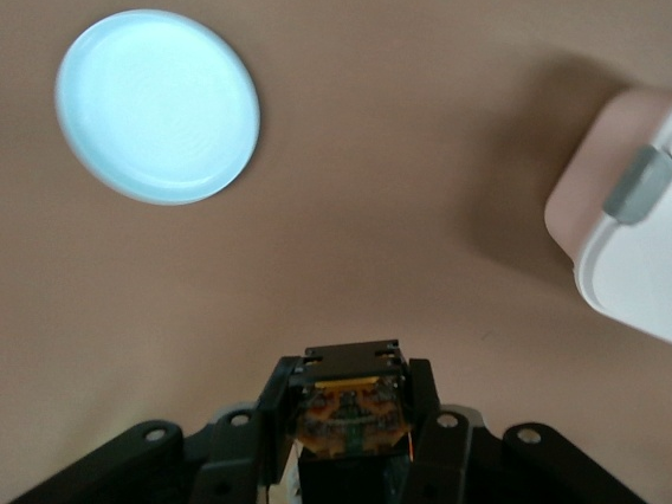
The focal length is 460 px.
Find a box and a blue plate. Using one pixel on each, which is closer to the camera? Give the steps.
Box: pixel (661, 221), depth ≈ 39.8 cm
Blue plate: pixel (159, 104), depth ≈ 45.9 cm
Compare the depths: 39.8 < 45.9
Answer: box
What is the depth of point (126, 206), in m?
0.499
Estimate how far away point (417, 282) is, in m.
0.576
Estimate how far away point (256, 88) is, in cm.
46.6
